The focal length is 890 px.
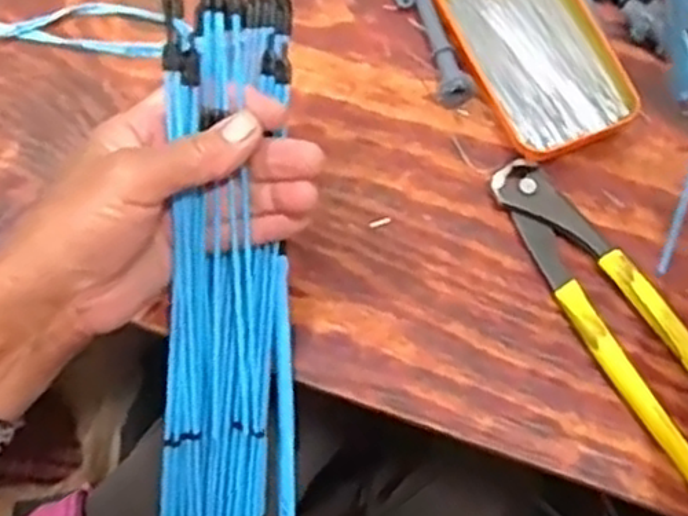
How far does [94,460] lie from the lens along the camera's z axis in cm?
109.8

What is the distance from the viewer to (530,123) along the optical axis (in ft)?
1.672

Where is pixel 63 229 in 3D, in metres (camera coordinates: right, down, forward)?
(-0.114, -0.012, 0.373)

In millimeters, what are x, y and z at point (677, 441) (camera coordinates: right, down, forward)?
(167, 92, 434)

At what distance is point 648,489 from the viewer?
0.437 meters

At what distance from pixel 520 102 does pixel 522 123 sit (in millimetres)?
14

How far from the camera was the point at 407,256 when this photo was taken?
19.17 inches

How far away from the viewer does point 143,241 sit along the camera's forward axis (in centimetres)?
39.4

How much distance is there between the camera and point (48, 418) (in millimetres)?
1036

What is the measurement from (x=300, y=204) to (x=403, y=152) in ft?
0.398

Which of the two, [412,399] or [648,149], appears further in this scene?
[648,149]

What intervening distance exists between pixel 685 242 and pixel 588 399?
10.6 cm

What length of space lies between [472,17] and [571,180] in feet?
0.386

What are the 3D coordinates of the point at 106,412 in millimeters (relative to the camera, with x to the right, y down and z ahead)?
(-290, 189, 1110)

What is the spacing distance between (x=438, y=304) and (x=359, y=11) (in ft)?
0.628

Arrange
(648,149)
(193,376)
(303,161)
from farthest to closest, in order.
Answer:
(648,149), (193,376), (303,161)

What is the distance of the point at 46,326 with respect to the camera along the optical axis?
1.277ft

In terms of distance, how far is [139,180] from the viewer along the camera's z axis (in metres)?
0.375

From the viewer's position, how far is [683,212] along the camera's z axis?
48.5 centimetres

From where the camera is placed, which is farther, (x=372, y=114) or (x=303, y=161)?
(x=372, y=114)

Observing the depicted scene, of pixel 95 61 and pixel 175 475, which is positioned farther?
pixel 95 61

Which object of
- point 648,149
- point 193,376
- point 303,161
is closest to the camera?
point 303,161

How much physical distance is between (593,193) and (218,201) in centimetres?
21.6
